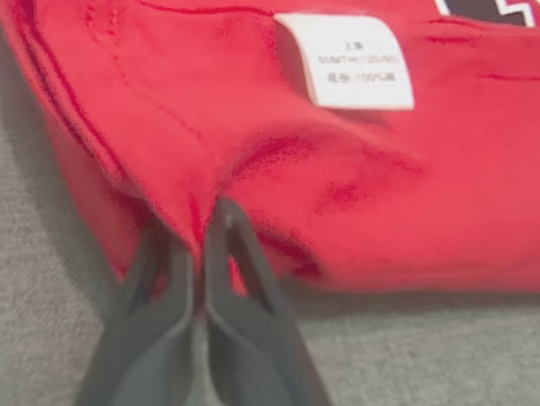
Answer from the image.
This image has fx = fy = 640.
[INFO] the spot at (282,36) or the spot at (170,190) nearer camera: spot at (170,190)
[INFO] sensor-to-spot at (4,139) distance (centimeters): 12.9
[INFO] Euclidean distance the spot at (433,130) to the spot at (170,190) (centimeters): 7.3
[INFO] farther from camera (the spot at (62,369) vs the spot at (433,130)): spot at (433,130)
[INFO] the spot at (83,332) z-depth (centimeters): 11.7
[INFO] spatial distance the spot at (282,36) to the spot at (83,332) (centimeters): 7.7
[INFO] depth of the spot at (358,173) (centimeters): 13.6
